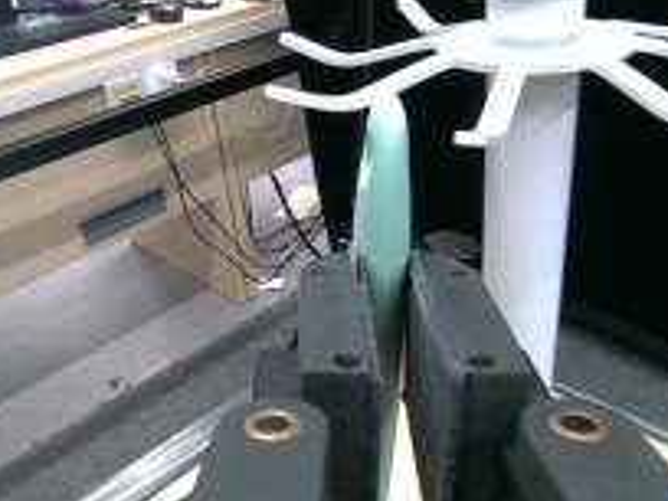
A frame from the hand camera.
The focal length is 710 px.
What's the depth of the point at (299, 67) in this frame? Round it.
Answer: It's about 141 cm away.
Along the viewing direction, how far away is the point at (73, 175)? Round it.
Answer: The point at (73, 175) sits about 147 cm away.
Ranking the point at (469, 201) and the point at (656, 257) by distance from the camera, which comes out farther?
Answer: Farther: the point at (469, 201)
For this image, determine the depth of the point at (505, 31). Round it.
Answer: The point at (505, 31) sits about 15 cm away.
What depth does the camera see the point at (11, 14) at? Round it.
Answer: It's 164 cm away.
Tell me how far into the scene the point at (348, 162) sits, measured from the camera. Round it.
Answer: Close to 171 cm.
